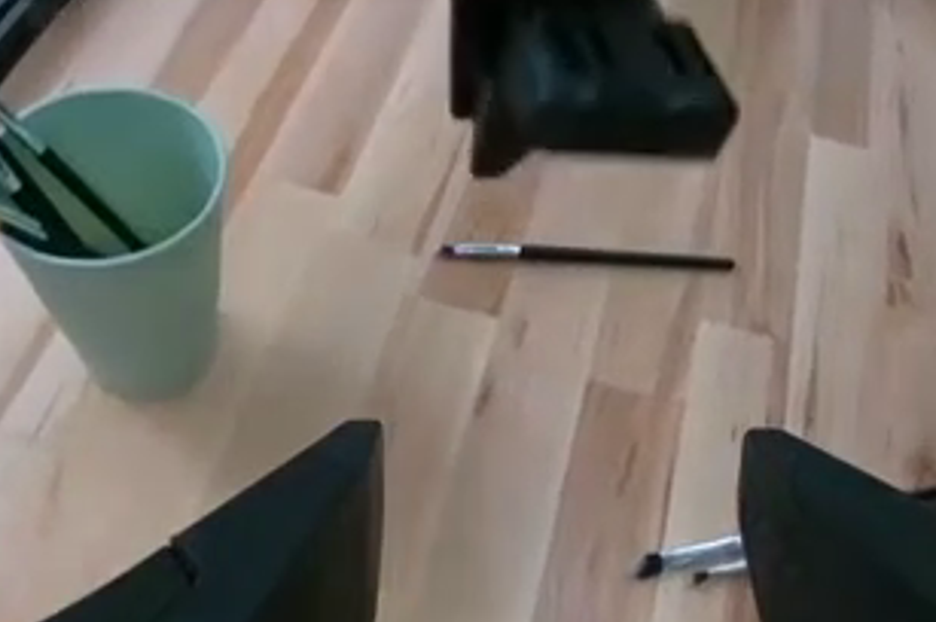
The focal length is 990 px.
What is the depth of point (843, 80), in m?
0.57
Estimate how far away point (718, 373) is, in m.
0.44
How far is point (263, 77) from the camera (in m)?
0.52
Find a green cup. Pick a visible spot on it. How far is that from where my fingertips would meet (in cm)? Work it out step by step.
Where the fingertips would meet: at (570, 489), depth ≈ 11.0 cm
Green cup: at (129, 303), depth ≈ 34.2 cm
Forward = object depth - fingertip depth = 34.2 - 11.0 = 23.2 cm
Right of the fingertips ≈ -13.1 cm
Down from the fingertips ≈ -2.4 cm
Total distance = sqrt(forward^2 + right^2 + down^2) = sqrt(23.2^2 + (-13.1)^2 + (-2.4)^2) = 26.8 cm
